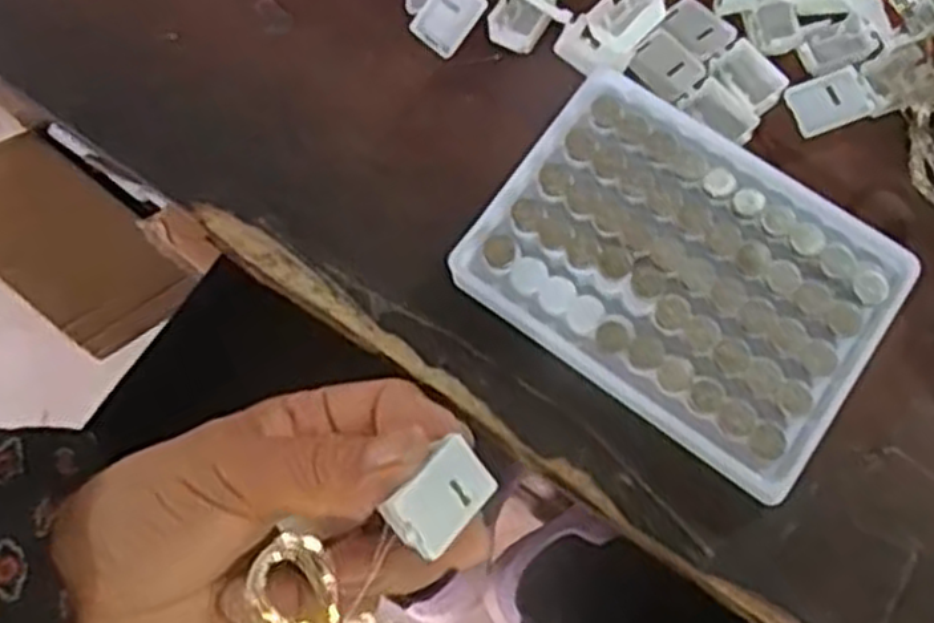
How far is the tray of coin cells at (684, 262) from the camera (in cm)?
33.0
